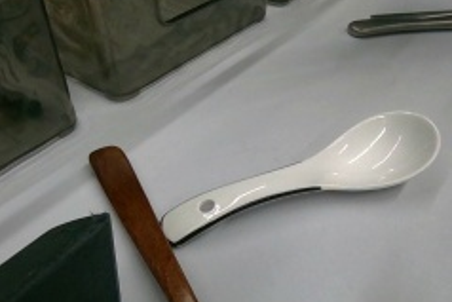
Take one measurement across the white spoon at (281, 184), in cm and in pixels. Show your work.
Real span ~ 13.3 cm
Edges: (161, 224), (437, 133)
Span in the image = sqrt((437 - 161)**2 + (224 - 133)**2) = 291 px
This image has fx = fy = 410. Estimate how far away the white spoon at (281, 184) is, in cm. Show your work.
Distance = focal length * real span / span in the image = 410 * 13.3 / 291 = 18.7 cm
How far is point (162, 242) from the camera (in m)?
0.157
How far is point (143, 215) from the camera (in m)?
0.165
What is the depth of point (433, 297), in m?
0.162
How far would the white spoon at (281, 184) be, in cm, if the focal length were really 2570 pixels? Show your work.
Distance = focal length * real span / span in the image = 2570 * 13.3 / 291 = 117.5 cm
